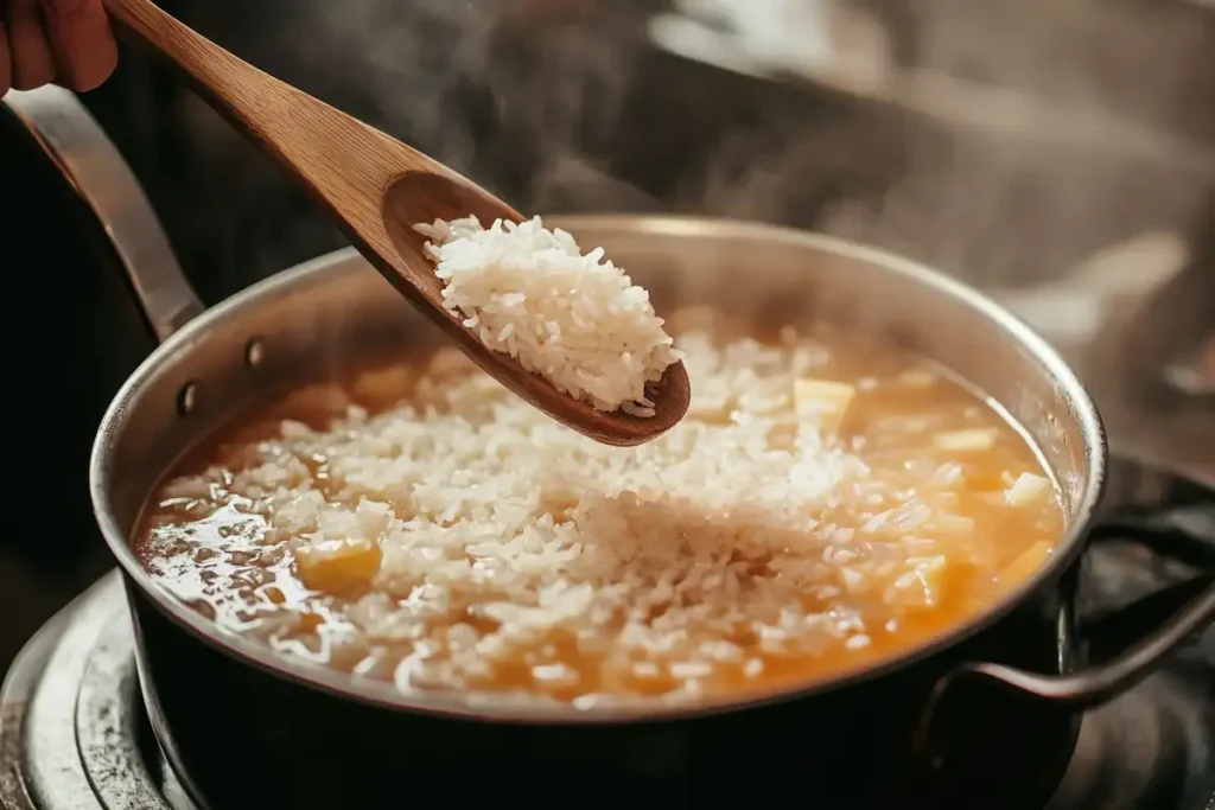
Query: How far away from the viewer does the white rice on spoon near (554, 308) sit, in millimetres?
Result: 480
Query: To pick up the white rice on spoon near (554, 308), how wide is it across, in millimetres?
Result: 34
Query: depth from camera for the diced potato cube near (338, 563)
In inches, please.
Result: 18.5
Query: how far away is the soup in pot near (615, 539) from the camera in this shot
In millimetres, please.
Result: 471
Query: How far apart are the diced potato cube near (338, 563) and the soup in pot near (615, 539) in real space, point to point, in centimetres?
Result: 6.7
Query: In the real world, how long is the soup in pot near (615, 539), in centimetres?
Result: 23.0
